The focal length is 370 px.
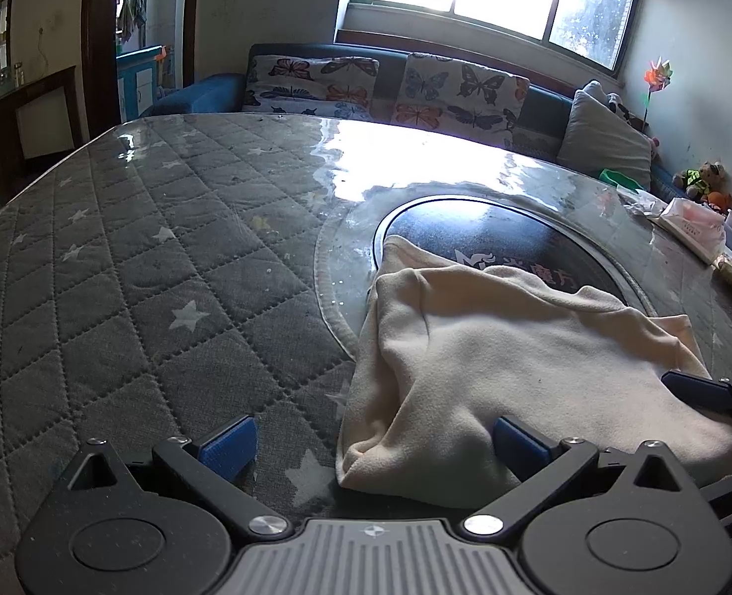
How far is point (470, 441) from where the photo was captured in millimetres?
134

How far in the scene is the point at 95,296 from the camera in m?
0.202

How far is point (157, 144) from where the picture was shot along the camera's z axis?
412 millimetres

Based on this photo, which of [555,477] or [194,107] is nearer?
[555,477]

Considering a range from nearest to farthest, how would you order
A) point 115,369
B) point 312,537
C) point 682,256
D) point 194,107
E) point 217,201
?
point 312,537 < point 115,369 < point 217,201 < point 682,256 < point 194,107

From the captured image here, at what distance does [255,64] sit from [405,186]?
64.32 inches

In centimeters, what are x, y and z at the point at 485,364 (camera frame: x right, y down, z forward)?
(5.9, 3.2, 17.3)

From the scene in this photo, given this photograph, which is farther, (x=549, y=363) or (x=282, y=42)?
(x=282, y=42)

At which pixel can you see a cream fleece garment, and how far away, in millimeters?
(513, 357), 182 millimeters

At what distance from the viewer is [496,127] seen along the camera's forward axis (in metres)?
1.597

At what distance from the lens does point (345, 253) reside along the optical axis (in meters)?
0.264

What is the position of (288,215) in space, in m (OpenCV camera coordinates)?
(-0.063, -0.068, 0.294)

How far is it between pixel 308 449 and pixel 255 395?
0.038 meters

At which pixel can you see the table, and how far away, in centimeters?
(140, 258), 23.5 centimeters

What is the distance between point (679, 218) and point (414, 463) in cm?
62.0

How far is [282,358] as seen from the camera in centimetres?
18.8

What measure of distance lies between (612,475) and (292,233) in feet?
0.834

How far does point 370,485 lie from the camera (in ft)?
0.431

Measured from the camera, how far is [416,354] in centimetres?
16.9
